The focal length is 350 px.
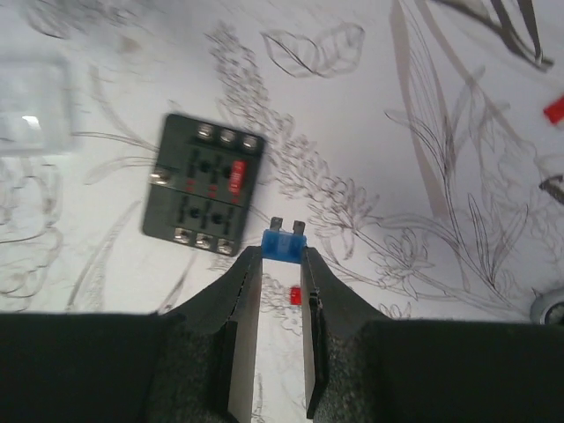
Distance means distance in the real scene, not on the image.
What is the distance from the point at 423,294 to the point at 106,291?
0.23 metres

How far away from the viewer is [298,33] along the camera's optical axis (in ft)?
0.75

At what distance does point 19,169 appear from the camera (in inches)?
9.40

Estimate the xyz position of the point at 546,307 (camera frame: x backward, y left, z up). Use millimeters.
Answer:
(-243, -186, -66)

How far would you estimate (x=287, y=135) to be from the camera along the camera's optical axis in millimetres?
236

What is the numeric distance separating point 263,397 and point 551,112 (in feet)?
0.95

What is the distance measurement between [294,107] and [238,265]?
150 mm

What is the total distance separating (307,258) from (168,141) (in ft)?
0.50

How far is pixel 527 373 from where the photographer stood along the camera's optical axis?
0.03 metres

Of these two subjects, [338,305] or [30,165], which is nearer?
[338,305]

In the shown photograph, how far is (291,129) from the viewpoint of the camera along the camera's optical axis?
236 millimetres

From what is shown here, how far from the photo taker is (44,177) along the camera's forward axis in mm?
239

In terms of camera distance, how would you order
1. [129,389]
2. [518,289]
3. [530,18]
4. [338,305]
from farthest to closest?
1. [518,289]
2. [530,18]
3. [338,305]
4. [129,389]

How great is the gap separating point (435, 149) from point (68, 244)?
0.27 m

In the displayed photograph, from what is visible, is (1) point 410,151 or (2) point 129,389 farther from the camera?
(1) point 410,151

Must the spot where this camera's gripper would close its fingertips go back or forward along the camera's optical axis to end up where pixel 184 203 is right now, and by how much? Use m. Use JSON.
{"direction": "forward", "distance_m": 0.072}

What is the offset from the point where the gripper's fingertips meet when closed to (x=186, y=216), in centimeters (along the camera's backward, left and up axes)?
(-7.3, 5.8, 1.6)

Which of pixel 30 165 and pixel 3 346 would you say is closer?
pixel 3 346

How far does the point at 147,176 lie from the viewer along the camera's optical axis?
240 mm

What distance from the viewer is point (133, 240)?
0.805 feet

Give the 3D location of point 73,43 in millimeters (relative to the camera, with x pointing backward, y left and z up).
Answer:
(-228, 141, 113)

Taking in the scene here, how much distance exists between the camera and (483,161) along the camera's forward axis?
9.41 inches

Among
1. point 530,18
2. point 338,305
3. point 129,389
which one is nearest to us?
point 129,389

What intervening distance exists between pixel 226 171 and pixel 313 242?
0.08 m

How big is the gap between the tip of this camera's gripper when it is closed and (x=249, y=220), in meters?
0.10

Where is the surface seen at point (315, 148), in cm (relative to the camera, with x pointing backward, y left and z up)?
(-23.7, -2.1, 4.5)

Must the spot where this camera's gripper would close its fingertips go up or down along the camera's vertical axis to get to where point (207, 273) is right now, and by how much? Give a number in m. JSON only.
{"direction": "down", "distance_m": 0.025}
